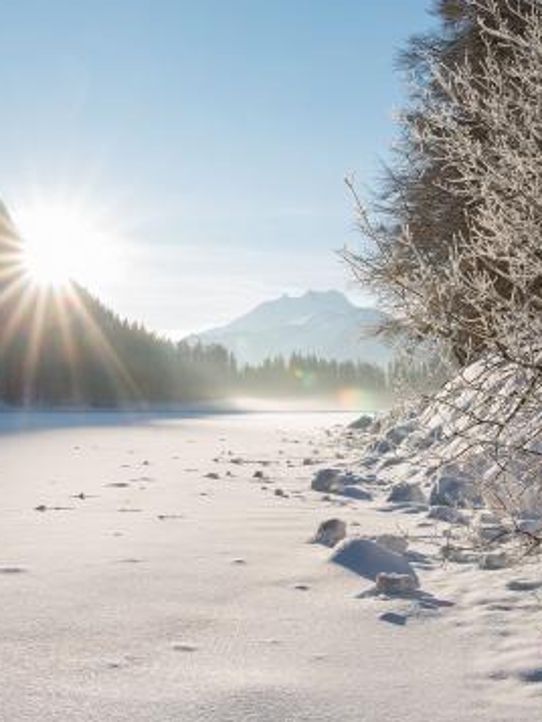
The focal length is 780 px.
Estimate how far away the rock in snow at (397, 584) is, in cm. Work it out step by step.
Endpoints: (375, 584), (419, 584)
Real size: about 30.4 cm
Size in pixels = 419 - 375 = 44 px
Distance from the camera = focal length * real size / size in pixels = 780 * 30.4 / 44 = 538.9 cm
